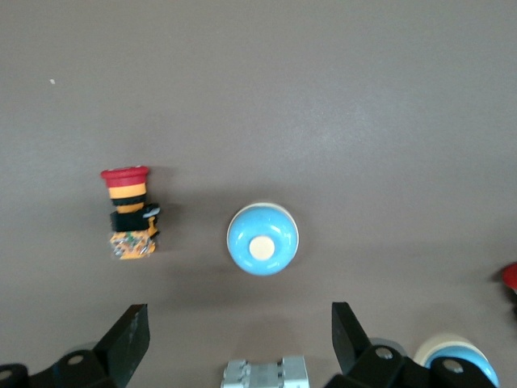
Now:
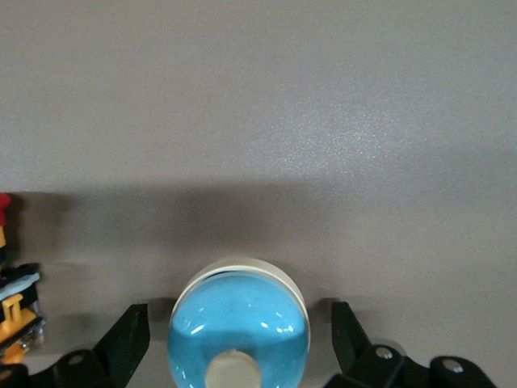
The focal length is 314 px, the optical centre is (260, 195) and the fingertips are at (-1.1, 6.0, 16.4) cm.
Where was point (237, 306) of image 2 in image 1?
[262, 219]
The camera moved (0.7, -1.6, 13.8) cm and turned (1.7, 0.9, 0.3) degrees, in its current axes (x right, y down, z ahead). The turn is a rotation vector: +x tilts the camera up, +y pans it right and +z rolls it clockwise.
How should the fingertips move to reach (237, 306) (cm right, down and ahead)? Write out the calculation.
Same point in image 1: (262, 219)
Lens distortion: small
Without the rotation = (262, 219) rotated by (-1.7, -0.9, -0.3) degrees = (257, 228)
Shift in y = 228 - 306 = -78 px
Pixels from centre = 228 - 195 = 33 px
Depth = (focal length * move down - pixels from centre * move ahead) / shift = (314 * (-1.6) - 33 * 13.8) / (-78) = (-502.4 - 455.4) / (-78) = -957.8 / (-78) = 12.3 cm
Right of the camera = (x - centre x) * depth / focal length = (237 - 260) * 12.3 / 314 = -0.9 cm
Down from the camera = (y - centre y) * depth / focal length = (306 - 195) * 12.3 / 314 = 4.3 cm
Offset = (right, down, depth) - fingertips = (-0.9, 4.3, 12.3) - (-1.1, 6.0, 16.4) = (0.2, -1.7, -4.1) cm
Would closing now pinch that exact spot? no
